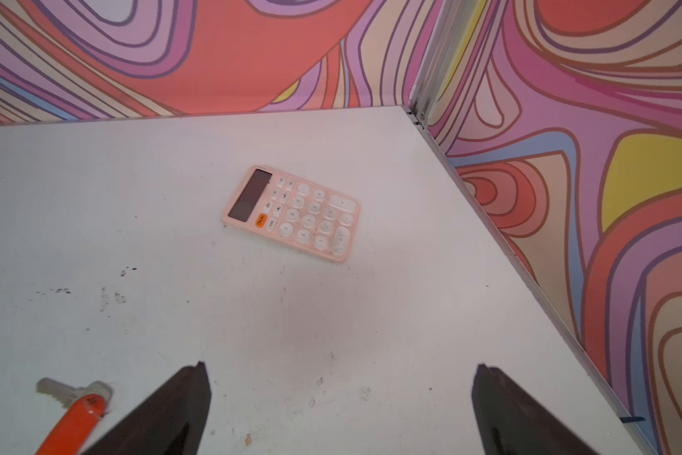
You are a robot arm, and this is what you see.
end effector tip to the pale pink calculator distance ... 24cm.
